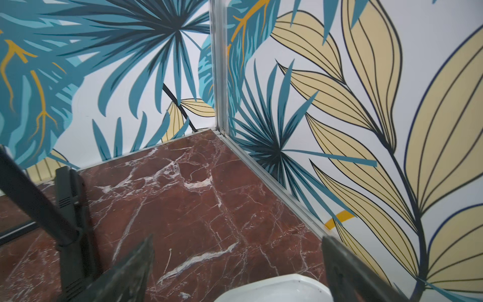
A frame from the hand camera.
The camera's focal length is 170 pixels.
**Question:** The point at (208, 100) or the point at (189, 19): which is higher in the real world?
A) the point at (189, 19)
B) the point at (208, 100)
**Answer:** A

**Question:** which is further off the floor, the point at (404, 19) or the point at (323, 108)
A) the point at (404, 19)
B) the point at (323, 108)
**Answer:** A

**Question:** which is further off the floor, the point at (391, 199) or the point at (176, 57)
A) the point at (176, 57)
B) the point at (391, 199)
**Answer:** A

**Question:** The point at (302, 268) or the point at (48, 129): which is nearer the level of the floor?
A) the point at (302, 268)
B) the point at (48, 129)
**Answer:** A

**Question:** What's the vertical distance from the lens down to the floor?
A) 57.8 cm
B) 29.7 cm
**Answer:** B

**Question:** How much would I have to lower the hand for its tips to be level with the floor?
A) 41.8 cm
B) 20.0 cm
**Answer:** B

